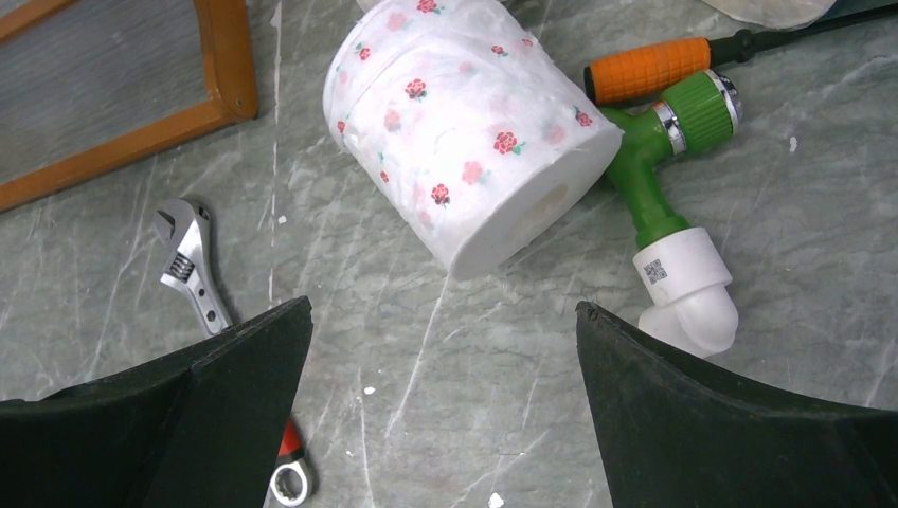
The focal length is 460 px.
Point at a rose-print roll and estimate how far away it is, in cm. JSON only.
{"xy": [481, 142], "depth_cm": 19.1}
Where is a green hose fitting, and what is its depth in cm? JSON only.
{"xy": [690, 121], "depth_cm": 22.9}
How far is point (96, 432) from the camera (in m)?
0.063
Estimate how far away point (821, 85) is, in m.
0.242
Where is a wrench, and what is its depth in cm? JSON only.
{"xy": [182, 219], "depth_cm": 35.8}
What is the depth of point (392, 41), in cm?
20.8
